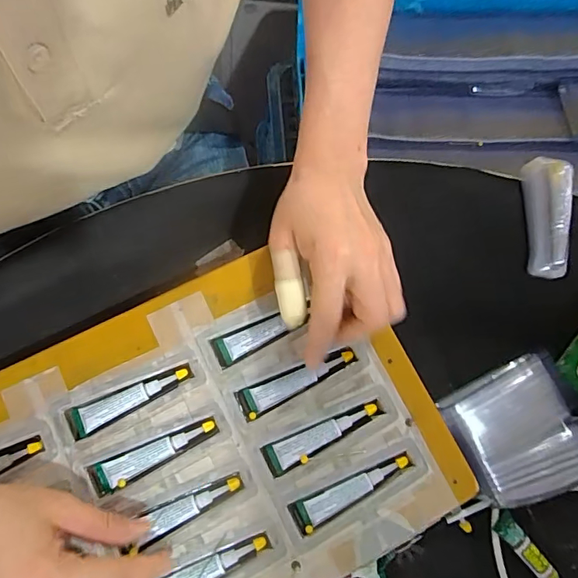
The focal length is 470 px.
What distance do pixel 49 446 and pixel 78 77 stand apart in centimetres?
24.0

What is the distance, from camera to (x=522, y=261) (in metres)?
0.430

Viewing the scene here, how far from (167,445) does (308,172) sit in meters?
0.212

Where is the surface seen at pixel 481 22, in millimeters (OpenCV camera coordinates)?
(287, -404, 724)

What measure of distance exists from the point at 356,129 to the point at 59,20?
196 millimetres

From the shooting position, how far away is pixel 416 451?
34.6cm

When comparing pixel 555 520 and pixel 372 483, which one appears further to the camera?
pixel 555 520

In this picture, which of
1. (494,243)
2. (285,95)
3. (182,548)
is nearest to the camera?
(182,548)

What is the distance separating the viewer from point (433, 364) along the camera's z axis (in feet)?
1.345

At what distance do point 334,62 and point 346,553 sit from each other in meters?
0.332

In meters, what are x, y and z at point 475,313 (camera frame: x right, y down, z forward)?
(0.163, 0.021, 0.430)

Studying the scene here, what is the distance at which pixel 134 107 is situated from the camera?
27.6 cm

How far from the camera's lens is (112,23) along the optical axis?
0.681 feet

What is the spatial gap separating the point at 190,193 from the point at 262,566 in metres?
0.297

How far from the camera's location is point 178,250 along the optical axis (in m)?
0.394

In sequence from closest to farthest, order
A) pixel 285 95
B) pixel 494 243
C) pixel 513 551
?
1. pixel 513 551
2. pixel 494 243
3. pixel 285 95

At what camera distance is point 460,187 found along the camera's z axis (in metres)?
0.457

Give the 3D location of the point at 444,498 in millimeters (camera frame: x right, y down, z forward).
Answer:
(107, 147, 341)

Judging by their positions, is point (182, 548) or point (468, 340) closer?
point (182, 548)

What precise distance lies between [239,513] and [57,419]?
141 millimetres

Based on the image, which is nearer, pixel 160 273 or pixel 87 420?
pixel 87 420

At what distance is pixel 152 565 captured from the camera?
281 mm

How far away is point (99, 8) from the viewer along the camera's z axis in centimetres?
19.7
